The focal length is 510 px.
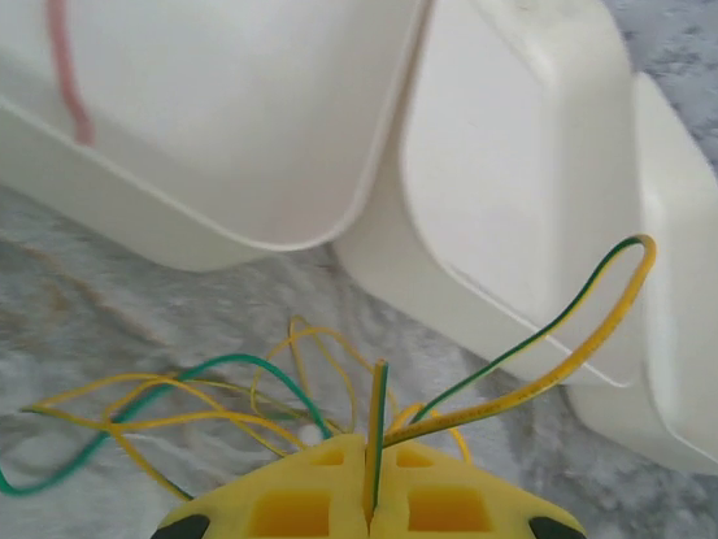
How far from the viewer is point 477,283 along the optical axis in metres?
0.371

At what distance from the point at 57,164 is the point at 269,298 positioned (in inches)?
4.95

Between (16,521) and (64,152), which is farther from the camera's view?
(16,521)

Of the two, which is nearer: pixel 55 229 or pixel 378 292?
pixel 55 229

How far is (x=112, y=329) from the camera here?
0.676 feet

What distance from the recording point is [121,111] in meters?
0.224

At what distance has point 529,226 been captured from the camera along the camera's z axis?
1.428ft

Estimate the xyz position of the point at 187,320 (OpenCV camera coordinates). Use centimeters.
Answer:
(-7.7, 2.3, 22.8)

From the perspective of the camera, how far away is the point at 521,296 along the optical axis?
404 millimetres

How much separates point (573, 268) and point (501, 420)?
14.9 centimetres

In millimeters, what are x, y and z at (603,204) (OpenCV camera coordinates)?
(210, -56, 435)

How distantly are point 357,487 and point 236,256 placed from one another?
0.420 feet

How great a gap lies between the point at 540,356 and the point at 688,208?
0.465 metres

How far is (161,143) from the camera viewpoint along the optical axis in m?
0.232

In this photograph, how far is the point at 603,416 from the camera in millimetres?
394

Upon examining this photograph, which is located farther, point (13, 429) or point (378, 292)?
point (378, 292)

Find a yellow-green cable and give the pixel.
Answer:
(377, 403)

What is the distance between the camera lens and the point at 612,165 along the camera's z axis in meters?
0.447
